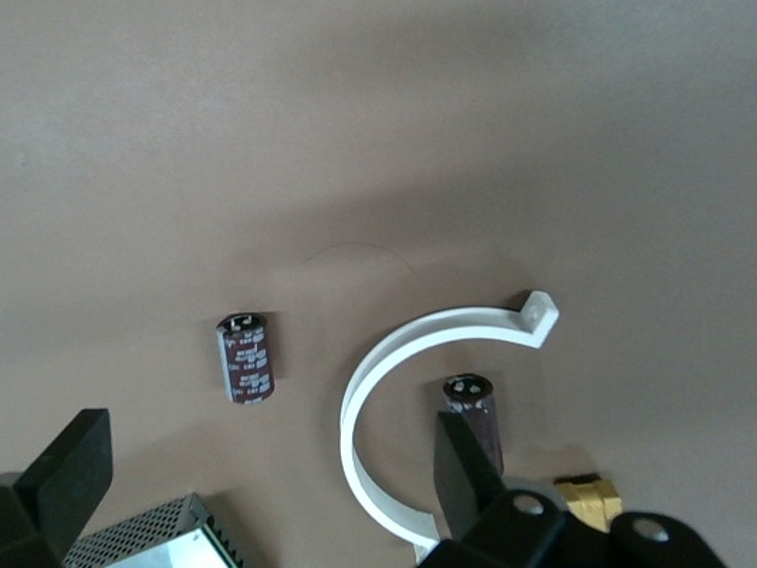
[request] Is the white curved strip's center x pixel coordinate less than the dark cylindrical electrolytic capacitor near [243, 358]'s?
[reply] no
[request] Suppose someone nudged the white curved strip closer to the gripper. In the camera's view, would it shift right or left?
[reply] left
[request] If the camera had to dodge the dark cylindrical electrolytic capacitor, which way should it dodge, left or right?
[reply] right
